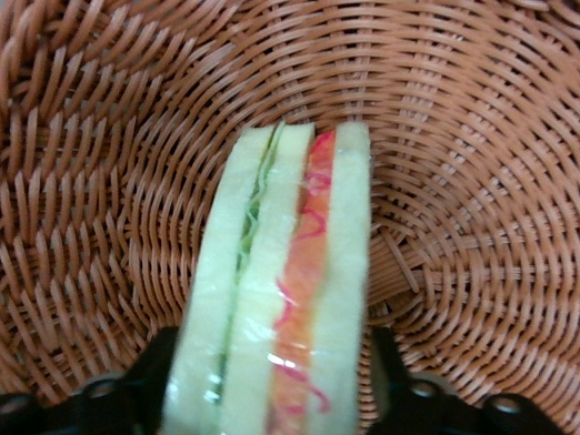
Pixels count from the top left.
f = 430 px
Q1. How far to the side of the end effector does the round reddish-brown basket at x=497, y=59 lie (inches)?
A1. Best guess: 3.1 in right.

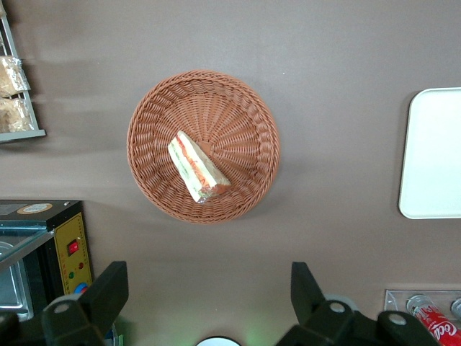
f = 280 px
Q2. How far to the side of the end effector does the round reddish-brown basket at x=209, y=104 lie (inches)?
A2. Best guess: 1.2 in left.

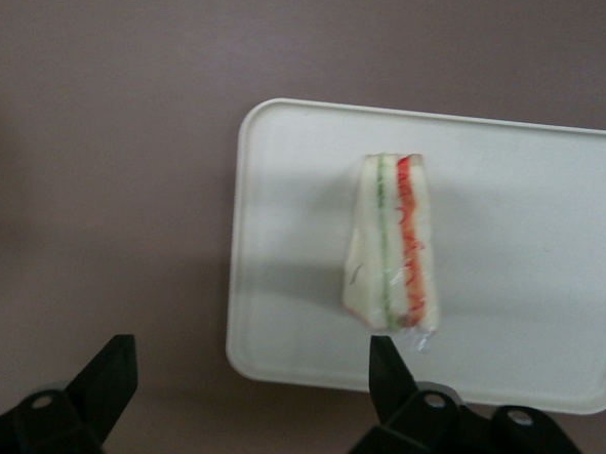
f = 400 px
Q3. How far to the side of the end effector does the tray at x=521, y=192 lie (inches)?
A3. Best guess: 8.5 in right.

